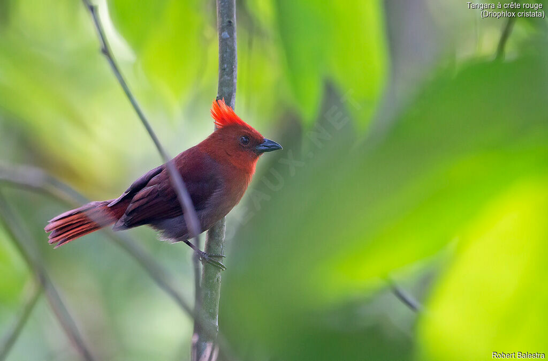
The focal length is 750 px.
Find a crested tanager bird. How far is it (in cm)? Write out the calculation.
Pixel: (158, 195)
Edge pixels: (55, 246), (273, 141)
Apparent span = √((273 − 55)² + (246 − 141)²) = 242 px
Physical span ≈ 15.0 cm
Distance = focal length × physical span ÷ apparent span = 750 × 15.0 ÷ 242 = 46.5 cm
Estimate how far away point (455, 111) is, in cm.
25.1
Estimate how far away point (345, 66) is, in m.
0.323
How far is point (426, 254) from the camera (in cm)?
24.7
